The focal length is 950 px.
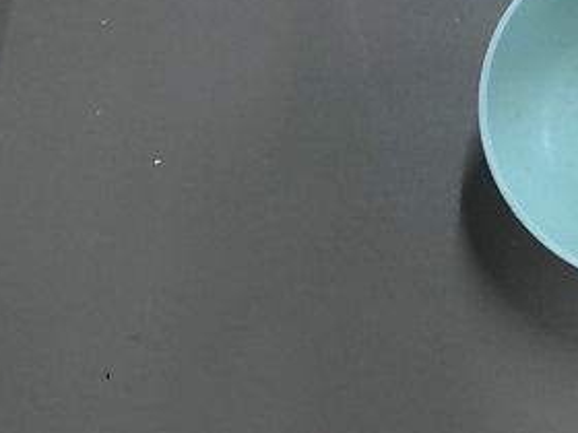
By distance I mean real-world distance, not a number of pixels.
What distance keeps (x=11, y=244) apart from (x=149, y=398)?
91 mm

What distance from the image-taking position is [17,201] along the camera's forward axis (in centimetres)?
43.3

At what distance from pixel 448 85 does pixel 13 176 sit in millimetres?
192

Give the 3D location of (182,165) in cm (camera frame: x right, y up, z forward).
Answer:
(-4.4, 2.1, 41.9)

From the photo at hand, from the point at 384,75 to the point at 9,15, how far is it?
170 mm

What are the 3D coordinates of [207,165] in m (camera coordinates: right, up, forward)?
(-0.034, 0.021, 0.416)

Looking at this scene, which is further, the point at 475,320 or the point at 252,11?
the point at 252,11

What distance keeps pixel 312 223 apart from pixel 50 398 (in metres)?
0.13

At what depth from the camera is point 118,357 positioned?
0.41 metres

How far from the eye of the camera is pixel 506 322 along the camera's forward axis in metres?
0.38

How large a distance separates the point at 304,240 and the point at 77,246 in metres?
0.10

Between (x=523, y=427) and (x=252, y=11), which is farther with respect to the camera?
(x=252, y=11)

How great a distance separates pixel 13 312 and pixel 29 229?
0.04 metres

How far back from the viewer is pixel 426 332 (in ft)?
1.27

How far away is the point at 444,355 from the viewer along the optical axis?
0.38 m

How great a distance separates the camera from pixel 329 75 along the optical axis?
1.346 feet

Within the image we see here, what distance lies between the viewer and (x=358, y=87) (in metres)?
0.41

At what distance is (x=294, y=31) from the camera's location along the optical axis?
416mm

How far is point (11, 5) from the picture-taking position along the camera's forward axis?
0.45 m

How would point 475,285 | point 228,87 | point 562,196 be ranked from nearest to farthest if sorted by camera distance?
1. point 562,196
2. point 475,285
3. point 228,87

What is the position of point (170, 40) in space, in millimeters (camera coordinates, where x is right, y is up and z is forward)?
(-50, 77, 428)

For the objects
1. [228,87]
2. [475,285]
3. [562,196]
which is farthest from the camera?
[228,87]
